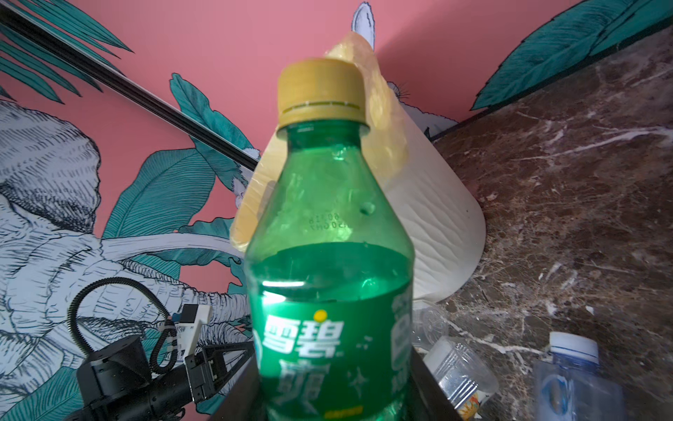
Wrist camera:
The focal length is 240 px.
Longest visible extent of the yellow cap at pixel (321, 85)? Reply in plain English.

Based on the photo, the length of the yellow cap at pixel (321, 85) is estimated at 2.8 centimeters.

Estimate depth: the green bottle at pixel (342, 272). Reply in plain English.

Looking through the camera, the green bottle at pixel (342, 272) is about 6.0 centimeters away.

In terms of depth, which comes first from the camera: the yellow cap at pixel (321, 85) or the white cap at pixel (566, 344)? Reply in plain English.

Comparing the yellow cap at pixel (321, 85) and the white cap at pixel (566, 344), the smaller distance from the camera belongs to the yellow cap.

